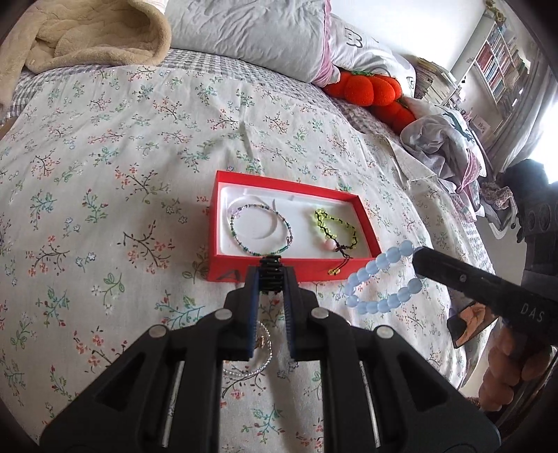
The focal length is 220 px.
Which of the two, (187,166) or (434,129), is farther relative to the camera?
(434,129)

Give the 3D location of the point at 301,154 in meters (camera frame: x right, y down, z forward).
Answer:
(0.059, -0.122, 0.384)

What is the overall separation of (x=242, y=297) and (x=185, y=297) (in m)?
0.109

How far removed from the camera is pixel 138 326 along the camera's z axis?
14.1 centimetres

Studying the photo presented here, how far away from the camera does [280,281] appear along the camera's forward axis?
116 mm

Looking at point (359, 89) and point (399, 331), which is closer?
point (399, 331)

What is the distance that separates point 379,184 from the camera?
428mm

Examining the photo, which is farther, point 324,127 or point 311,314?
point 324,127

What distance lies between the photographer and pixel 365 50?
0.625 m

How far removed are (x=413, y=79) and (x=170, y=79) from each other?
3.870 ft

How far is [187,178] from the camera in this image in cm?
23.8

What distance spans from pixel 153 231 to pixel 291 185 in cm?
15.1

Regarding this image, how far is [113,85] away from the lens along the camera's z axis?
0.911 ft

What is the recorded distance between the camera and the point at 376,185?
414mm

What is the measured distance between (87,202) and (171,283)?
13.6 cm

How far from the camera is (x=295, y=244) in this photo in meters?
0.206

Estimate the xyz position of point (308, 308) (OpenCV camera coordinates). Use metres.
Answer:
(0.016, 0.036, 0.082)

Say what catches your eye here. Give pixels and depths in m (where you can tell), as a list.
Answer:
- blue bead bracelet (384, 282)
- clear bracelet (260, 352)
- bed (122, 174): 0.210 m
- red box (293, 270)
